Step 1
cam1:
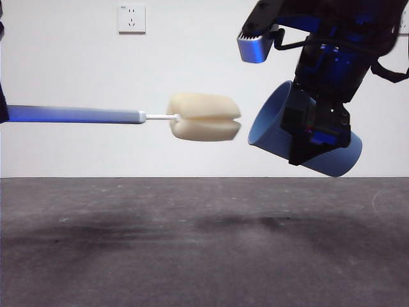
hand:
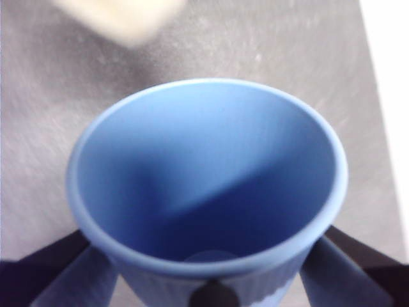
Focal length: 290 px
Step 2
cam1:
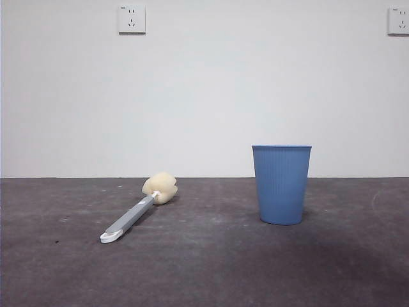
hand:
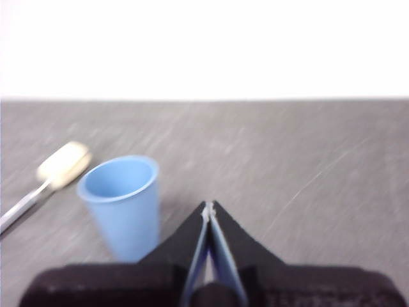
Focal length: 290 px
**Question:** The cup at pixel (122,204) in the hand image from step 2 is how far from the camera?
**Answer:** 11.5 inches

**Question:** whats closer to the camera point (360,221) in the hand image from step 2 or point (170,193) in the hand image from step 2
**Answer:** Point (360,221) in the hand image from step 2

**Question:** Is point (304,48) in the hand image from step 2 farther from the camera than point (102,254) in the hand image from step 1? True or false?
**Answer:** True

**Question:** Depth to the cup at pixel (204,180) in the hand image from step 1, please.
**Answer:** 5.3 inches

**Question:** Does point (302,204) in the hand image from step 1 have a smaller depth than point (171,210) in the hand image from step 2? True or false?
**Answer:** True

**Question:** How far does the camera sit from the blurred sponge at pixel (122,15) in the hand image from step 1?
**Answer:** 8.9 inches

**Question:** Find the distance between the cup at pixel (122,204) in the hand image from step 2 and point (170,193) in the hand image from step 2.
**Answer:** 6.5 inches

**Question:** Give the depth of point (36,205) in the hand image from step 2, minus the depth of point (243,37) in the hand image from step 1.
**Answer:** 5.1 inches

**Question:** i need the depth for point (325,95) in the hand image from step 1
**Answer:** 18.3 inches

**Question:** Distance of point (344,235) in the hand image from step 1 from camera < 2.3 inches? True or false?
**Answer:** False

